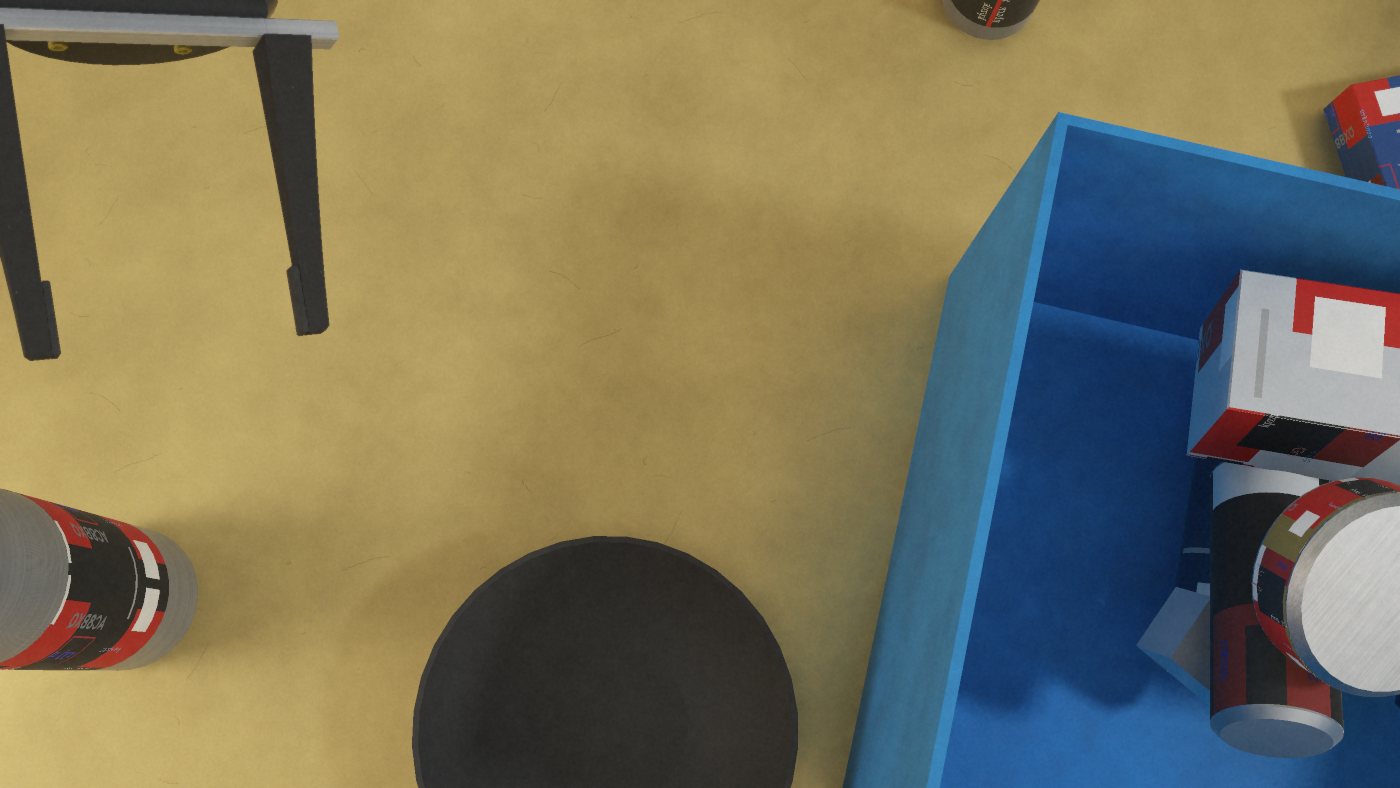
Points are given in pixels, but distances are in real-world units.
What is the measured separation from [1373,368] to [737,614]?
1.018 ft

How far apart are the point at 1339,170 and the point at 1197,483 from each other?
222mm

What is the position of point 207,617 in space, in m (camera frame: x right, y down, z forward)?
(-0.263, 0.119, 0.693)

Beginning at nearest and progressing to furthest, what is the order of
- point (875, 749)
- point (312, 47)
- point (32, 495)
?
1. point (312, 47)
2. point (875, 749)
3. point (32, 495)

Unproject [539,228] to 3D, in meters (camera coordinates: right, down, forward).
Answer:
(-0.092, -0.095, 0.742)

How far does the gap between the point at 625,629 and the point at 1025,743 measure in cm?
21.9

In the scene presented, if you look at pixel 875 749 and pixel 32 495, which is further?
pixel 32 495

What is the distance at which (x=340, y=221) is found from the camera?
29.18 inches

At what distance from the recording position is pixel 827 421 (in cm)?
72.0

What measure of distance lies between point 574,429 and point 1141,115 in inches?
14.90

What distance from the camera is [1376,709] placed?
27.08 inches

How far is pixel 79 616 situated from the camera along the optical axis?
0.566m

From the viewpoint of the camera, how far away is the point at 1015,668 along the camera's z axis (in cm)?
69.0

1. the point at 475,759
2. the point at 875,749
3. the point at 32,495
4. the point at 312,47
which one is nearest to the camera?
the point at 312,47

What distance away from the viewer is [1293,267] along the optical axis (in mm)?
604

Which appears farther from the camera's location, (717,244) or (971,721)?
(717,244)

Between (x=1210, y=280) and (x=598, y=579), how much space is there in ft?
1.124

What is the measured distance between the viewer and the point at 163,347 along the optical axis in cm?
72.4

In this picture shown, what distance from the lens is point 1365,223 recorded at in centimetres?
54.4

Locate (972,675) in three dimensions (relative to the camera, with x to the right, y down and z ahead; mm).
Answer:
(145, 149, 689)

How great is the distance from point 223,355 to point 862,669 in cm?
39.2

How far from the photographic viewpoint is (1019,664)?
0.690 metres

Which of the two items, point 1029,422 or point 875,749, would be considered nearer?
point 875,749
